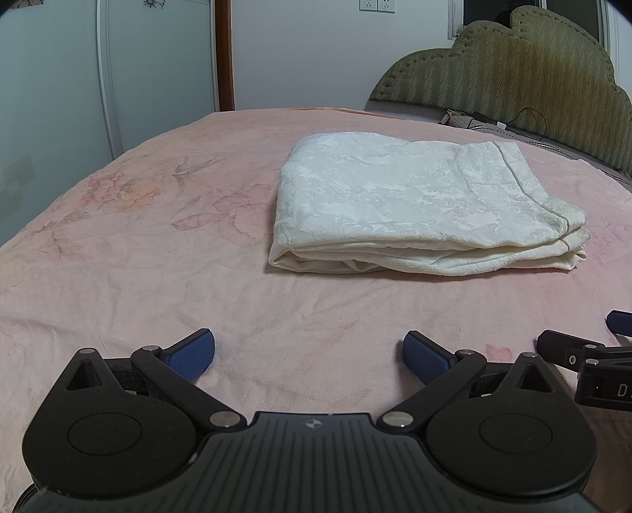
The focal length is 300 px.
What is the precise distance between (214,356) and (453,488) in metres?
0.128

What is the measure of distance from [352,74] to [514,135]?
2.732 feet

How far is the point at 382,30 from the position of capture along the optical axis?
1069 millimetres

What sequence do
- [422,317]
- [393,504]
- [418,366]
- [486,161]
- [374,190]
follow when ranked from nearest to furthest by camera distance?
[393,504]
[418,366]
[422,317]
[374,190]
[486,161]

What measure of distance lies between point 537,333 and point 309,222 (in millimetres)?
169

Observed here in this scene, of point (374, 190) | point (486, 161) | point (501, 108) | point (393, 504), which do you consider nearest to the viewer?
point (393, 504)

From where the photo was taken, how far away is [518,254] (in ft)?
0.607

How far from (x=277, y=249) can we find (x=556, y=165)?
0.709 meters

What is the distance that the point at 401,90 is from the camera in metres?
1.214

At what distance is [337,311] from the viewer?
0.171 meters

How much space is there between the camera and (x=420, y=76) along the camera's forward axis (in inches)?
45.23

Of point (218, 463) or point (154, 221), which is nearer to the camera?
point (218, 463)

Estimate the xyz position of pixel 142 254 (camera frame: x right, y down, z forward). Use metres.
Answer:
(-0.133, -0.008, 0.205)

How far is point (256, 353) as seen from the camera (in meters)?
0.147

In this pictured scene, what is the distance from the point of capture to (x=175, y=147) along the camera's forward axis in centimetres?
40.9

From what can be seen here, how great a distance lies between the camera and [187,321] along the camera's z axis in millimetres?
159

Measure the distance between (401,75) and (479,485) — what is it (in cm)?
153.0

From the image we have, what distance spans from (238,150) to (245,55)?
1295 millimetres

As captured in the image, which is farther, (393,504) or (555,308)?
(555,308)

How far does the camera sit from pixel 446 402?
0.067 m

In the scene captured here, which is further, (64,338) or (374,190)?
(374,190)

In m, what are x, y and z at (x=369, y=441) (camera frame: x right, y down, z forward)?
(0.012, 0.038, 0.055)

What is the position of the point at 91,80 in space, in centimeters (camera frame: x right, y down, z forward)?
(-65.0, -53.9, 55.2)
